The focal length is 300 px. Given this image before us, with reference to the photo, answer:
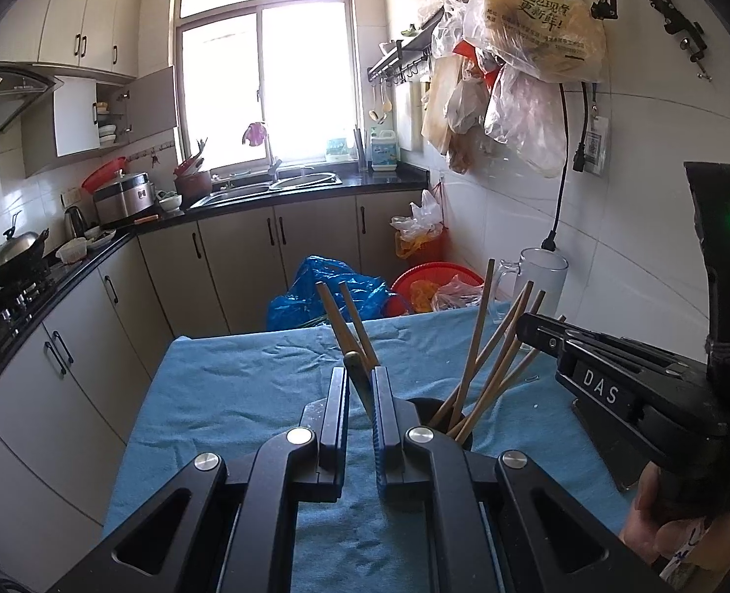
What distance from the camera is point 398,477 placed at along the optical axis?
0.065m

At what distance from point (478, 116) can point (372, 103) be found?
105.1 centimetres

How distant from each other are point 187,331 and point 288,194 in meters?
0.945

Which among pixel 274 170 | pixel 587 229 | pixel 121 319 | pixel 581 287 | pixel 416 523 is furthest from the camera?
pixel 274 170

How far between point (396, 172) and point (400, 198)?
1.033 feet

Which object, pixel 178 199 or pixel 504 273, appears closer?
pixel 504 273

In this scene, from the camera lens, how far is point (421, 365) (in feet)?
1.419

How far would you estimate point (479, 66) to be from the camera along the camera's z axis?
1.741 feet

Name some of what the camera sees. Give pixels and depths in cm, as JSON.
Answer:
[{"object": "black holder", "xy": [454, 425], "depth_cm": 23.0}]

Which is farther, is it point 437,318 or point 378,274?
point 378,274

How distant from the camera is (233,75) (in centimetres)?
136.3

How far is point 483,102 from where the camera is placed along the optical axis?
67.0 centimetres

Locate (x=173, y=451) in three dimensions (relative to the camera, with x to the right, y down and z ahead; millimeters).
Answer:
(-243, 198, 291)

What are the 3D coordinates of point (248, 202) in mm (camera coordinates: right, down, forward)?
(-507, -415, 1212)

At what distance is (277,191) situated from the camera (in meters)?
1.300

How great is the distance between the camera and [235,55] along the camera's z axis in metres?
1.295

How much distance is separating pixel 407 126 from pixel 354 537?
155.2 cm

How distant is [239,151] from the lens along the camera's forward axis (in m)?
1.620
